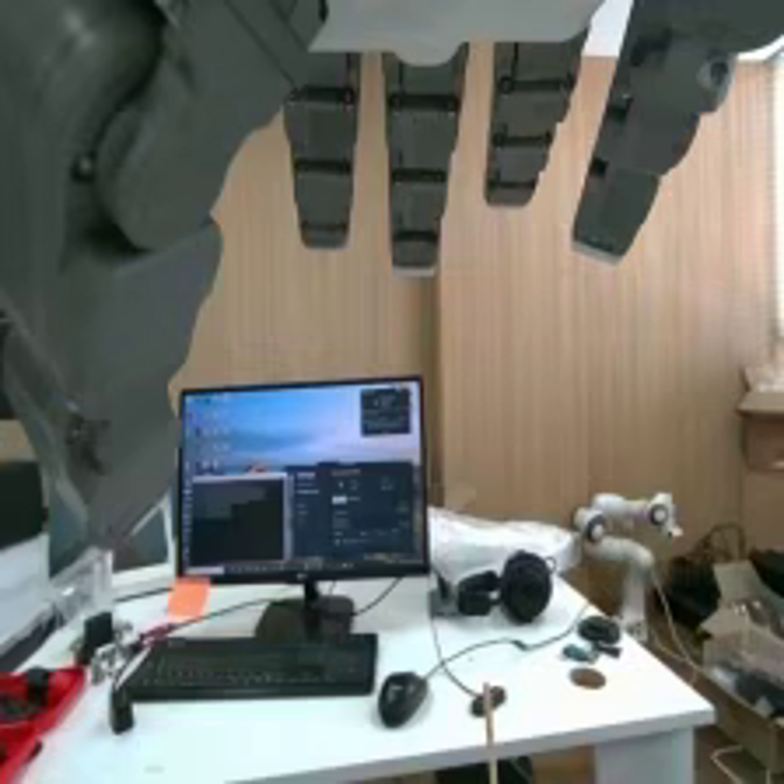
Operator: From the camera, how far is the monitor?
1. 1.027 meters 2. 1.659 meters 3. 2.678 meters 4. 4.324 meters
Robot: 1
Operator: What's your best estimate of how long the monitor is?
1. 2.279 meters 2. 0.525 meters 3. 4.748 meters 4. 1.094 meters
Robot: 2
